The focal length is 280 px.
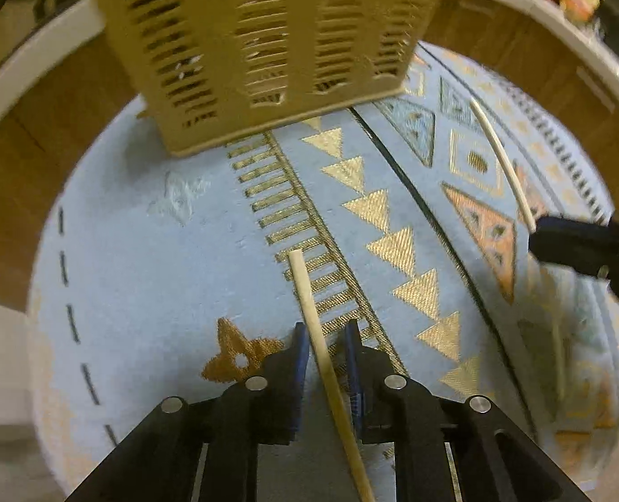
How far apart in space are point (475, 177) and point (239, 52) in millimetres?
166

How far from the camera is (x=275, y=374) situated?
0.279ft

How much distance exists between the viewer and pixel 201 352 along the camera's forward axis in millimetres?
125

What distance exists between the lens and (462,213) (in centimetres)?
15.2

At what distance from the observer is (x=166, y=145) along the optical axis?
15.3 centimetres

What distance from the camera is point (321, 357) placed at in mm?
125

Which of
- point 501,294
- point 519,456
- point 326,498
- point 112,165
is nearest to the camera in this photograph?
point 519,456

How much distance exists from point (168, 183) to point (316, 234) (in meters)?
0.100

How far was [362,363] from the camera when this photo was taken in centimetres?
8.6

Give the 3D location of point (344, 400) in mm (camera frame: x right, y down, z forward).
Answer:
(16, 71, 118)

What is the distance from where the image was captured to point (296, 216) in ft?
0.487

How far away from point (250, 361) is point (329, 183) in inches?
4.14

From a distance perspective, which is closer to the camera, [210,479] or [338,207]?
[210,479]

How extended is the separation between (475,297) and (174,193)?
188 millimetres

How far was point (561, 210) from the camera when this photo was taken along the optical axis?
0.158 m

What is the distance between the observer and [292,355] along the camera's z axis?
96 millimetres

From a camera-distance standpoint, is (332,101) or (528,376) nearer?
(528,376)

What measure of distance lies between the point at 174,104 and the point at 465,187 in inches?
7.27

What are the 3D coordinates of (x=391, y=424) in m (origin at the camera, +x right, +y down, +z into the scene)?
(0.022, 0.048, 0.063)

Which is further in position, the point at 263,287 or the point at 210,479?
the point at 263,287

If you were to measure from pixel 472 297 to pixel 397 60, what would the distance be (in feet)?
0.539

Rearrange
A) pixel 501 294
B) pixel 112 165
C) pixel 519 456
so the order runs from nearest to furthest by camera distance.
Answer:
pixel 519 456, pixel 501 294, pixel 112 165

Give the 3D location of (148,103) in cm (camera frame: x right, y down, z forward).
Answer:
(-8.9, -8.1, 11.6)
